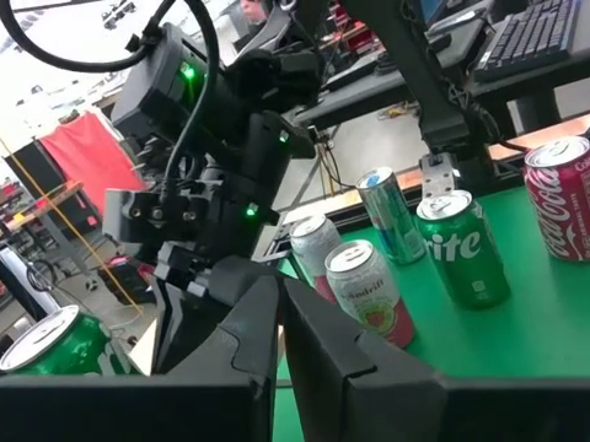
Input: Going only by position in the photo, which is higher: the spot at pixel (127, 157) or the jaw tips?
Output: the spot at pixel (127, 157)
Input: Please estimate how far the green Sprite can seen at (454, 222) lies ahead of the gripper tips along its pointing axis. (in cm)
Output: around 27.8 cm
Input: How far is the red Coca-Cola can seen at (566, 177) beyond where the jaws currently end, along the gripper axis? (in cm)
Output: around 27.6 cm
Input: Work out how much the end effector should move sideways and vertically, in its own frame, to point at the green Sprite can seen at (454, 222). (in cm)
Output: 20.0 cm right, 7.8 cm down
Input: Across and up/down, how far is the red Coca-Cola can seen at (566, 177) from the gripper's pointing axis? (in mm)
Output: 299 mm right, 31 mm down
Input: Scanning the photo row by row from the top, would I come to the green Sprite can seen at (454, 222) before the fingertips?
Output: yes
